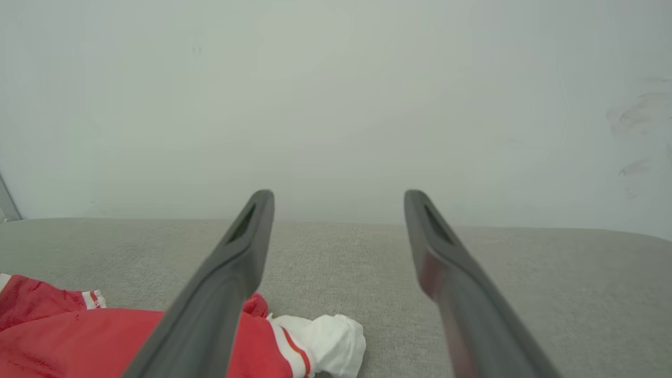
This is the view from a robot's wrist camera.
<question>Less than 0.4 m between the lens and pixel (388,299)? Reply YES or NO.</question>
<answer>YES</answer>
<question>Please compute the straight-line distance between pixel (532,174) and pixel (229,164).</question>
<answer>around 0.568 m</answer>
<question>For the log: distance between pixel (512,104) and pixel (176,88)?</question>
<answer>around 0.604 m</answer>
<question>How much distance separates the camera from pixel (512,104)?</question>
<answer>around 0.527 m</answer>
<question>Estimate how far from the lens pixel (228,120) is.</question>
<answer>around 0.623 m</answer>
